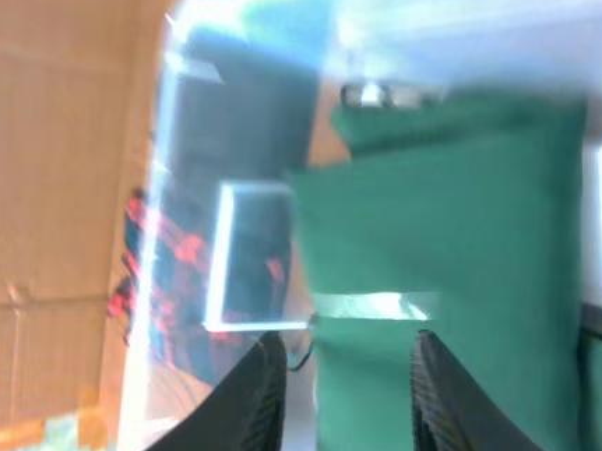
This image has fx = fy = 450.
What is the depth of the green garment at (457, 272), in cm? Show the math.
Real size: about 13.0 cm
Opposite edges: (306, 272), (578, 272)
Size in pixels = 578 - 306 = 272 px
Distance from the camera = focal length * real size / size in pixels = 450 * 13.0 / 272 = 21.5 cm
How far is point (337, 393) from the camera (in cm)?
22.7
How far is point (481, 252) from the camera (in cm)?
19.9
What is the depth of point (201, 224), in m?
0.25
